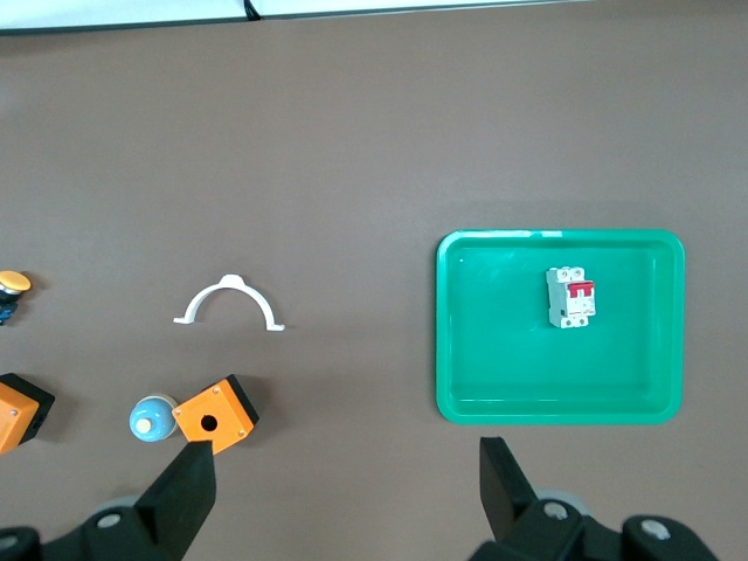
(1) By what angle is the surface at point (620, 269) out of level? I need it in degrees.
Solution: 1
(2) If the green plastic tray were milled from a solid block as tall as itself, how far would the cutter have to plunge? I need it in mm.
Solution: 28
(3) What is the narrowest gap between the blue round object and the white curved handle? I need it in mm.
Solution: 105
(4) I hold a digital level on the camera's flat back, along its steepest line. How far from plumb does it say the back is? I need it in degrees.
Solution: 88
